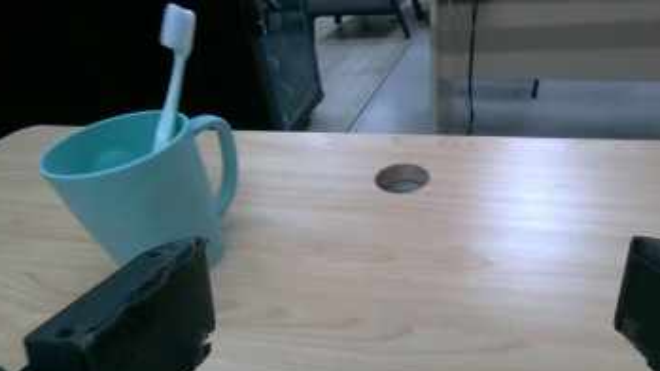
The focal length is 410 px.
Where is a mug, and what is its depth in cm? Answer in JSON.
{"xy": [133, 190], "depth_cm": 23.5}
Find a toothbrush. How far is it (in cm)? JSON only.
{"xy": [178, 27], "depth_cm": 25.9}
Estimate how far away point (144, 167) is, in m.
0.232
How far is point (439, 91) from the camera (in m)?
1.507
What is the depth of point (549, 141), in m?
0.403
